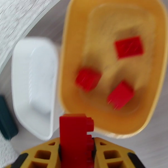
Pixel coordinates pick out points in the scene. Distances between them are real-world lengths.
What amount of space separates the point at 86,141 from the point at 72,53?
0.165 metres

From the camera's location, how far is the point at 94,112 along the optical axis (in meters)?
0.229

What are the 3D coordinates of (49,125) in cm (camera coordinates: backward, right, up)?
(-31.0, -9.8, -11.9)

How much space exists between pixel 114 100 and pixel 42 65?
209 mm

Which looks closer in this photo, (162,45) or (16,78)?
(162,45)

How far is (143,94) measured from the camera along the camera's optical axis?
19.8cm

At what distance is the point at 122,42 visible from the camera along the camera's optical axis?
0.179 meters

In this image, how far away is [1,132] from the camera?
48.2 cm

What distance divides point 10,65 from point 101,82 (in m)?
0.372

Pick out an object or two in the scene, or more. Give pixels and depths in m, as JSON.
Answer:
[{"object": "red brick", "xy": [76, 132], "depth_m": 0.075}]

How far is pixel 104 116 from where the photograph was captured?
8.54 inches

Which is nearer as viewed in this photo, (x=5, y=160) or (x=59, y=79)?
(x=59, y=79)

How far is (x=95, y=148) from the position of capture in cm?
7.1

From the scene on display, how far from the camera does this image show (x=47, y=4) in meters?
0.273

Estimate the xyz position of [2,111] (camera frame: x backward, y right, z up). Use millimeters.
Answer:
(-426, -372, -125)

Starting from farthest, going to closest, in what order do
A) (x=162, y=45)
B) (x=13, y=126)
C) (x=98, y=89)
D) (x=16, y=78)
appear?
(x=13, y=126)
(x=16, y=78)
(x=98, y=89)
(x=162, y=45)

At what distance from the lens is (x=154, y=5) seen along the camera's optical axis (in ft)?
0.421

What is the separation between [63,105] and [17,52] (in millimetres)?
192
